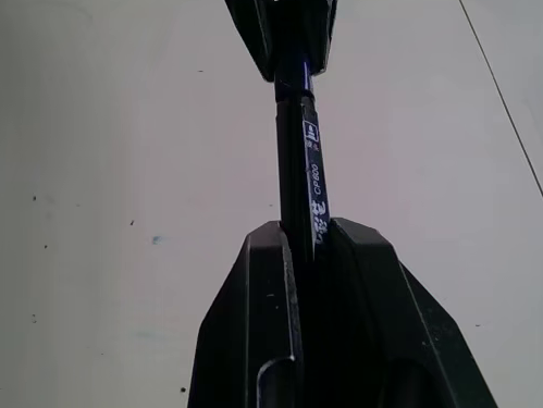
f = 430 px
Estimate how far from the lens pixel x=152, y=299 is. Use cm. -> roughly 17.7 centimetres
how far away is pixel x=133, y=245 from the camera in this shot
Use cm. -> roughly 18.5 centimetres
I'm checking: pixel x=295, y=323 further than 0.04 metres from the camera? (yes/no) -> yes
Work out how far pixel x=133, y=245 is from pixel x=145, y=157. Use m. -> roughly 0.045 metres
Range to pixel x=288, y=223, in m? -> roughly 0.093 metres
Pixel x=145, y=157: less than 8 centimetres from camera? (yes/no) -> no
